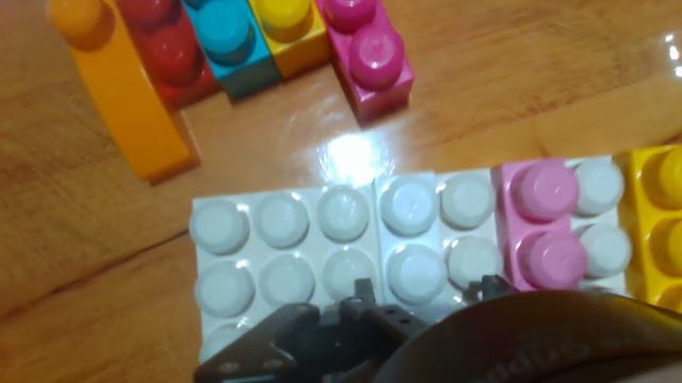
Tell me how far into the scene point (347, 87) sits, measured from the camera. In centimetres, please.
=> Estimated at 26.2 cm.
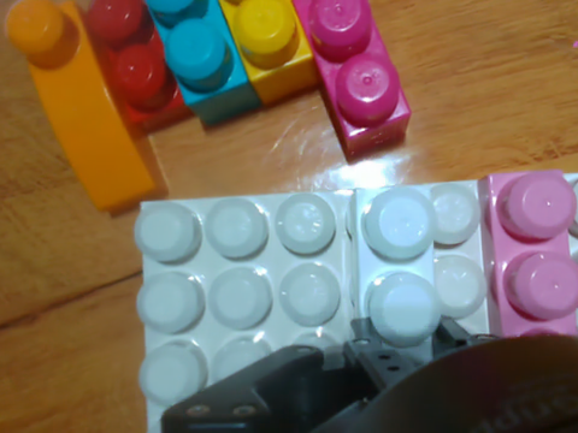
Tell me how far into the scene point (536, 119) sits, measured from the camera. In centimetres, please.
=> Estimated at 26.8 cm.
